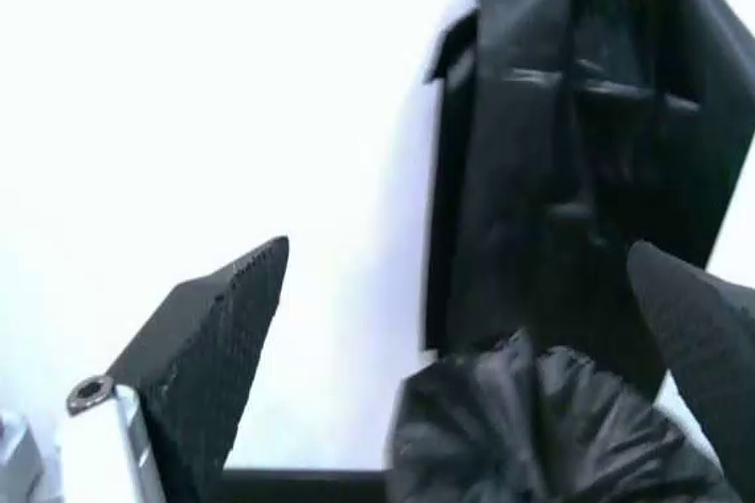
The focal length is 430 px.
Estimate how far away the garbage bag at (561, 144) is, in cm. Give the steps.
Real size ≈ 27.9 cm
Edge pixels: (440, 119), (735, 181)
Size in pixels = √((735 - 440)² + (181 - 119)²) = 301 px
Depth = focal length · real size / size in pixels = 430 · 27.9 / 301 = 39.9 cm
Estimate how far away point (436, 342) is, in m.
0.49
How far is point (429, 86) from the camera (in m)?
0.45
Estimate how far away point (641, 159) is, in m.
0.42
